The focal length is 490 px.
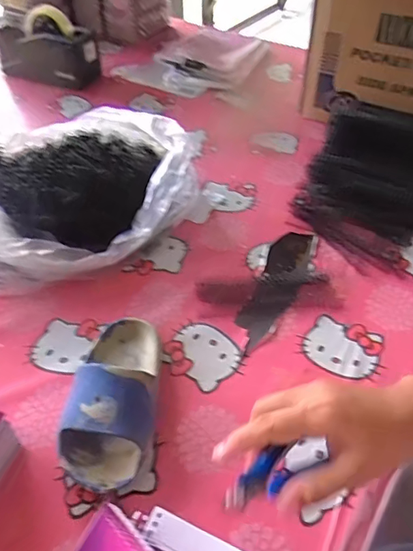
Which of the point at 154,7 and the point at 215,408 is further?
the point at 154,7

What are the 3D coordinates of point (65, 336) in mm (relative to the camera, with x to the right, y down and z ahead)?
(-158, 68, 539)

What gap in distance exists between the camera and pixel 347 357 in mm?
516

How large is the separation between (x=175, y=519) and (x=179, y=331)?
222 millimetres

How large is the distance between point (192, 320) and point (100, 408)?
0.532 feet

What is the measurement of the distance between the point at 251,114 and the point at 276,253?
0.373 m

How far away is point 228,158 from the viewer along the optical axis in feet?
2.525

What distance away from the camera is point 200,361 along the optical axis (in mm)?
515

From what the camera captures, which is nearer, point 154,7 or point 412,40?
point 412,40

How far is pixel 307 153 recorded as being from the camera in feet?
2.494

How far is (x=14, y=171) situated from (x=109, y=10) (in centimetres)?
67.9

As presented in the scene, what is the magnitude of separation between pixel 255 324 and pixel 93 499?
0.793 feet

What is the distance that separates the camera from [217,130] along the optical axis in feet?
2.838

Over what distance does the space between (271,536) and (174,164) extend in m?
0.416

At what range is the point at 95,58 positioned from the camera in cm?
94.0

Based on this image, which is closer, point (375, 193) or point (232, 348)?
point (232, 348)

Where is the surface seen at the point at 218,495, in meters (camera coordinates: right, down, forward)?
(0.010, 0.189, 0.418)

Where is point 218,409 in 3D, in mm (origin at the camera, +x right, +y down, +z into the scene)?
(12, 132, 479)

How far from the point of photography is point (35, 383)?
49.7 cm

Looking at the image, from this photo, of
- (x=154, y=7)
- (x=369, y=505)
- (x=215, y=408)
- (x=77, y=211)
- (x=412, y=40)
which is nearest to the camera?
(x=369, y=505)

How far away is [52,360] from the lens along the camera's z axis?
1.697ft

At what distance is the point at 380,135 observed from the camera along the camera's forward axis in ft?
2.250

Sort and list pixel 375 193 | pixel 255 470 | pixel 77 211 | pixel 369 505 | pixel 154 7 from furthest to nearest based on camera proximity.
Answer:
pixel 154 7
pixel 375 193
pixel 77 211
pixel 369 505
pixel 255 470
